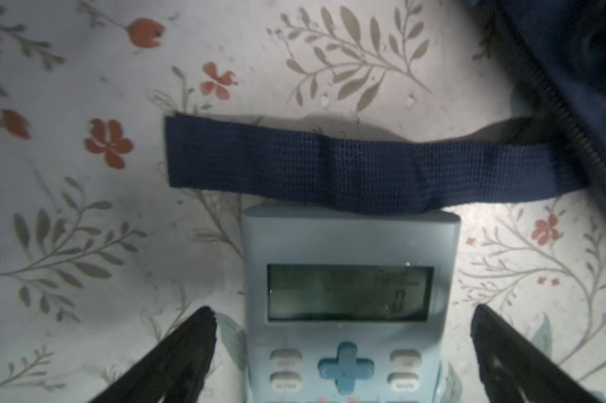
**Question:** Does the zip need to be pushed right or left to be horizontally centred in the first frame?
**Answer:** Left

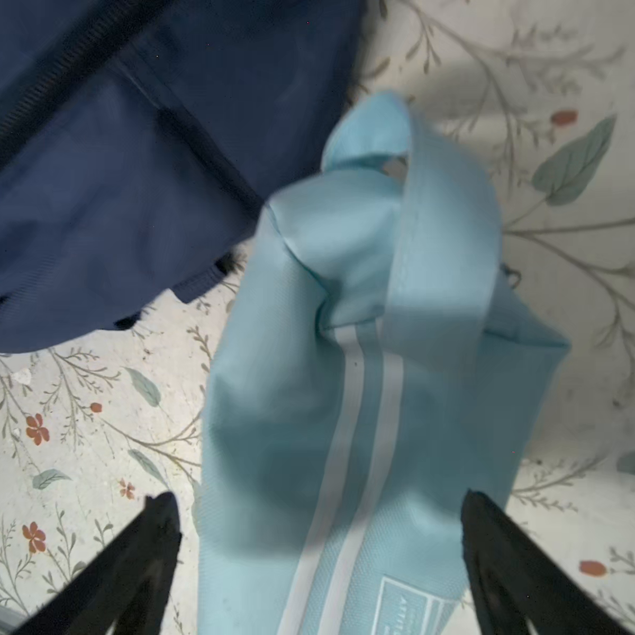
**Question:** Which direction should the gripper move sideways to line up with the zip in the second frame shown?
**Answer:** Left

